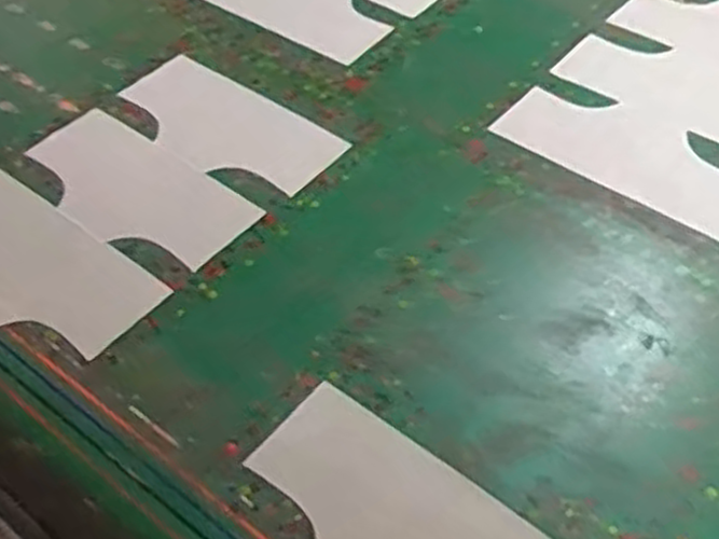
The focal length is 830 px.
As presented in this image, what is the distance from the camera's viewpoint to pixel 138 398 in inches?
31.25

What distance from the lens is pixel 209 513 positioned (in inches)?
28.29

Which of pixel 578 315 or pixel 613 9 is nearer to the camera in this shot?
pixel 578 315

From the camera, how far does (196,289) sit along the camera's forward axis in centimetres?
87.6

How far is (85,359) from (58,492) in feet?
0.46

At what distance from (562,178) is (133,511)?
60.3 cm

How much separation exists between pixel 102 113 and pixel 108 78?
0.297 ft

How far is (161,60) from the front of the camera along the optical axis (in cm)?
114.3

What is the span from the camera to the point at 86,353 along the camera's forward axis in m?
0.83

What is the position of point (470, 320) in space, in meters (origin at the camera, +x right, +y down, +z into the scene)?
(0.115, 0.053, 0.858)

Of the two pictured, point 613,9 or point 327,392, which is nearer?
point 327,392

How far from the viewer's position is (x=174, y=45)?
1160mm

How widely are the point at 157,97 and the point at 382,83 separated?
29.8 centimetres

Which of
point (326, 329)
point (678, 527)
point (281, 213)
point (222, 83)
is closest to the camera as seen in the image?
point (678, 527)

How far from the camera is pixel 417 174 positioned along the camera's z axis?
986 millimetres

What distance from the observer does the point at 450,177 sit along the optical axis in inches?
38.68

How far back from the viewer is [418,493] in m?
0.74

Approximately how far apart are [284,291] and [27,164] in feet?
1.24

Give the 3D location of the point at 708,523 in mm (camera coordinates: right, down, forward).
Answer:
(299, 218, 713)

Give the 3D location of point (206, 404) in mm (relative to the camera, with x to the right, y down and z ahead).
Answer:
(-147, 130, 790)

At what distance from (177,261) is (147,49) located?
414 millimetres

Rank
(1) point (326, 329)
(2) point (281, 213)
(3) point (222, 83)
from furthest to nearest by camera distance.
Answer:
1. (3) point (222, 83)
2. (2) point (281, 213)
3. (1) point (326, 329)
